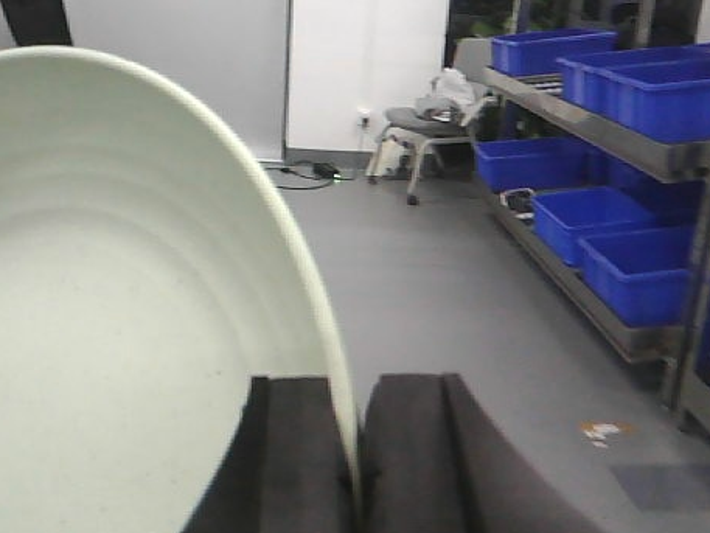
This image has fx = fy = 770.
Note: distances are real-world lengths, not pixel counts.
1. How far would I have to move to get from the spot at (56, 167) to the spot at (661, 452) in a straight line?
~2044 mm.
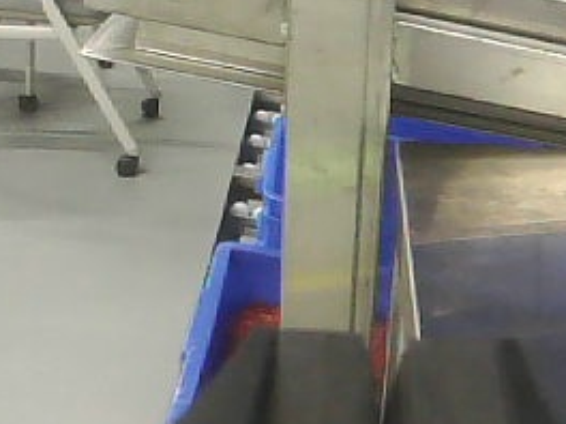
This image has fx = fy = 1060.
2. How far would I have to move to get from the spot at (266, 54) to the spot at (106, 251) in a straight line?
~1666 mm.
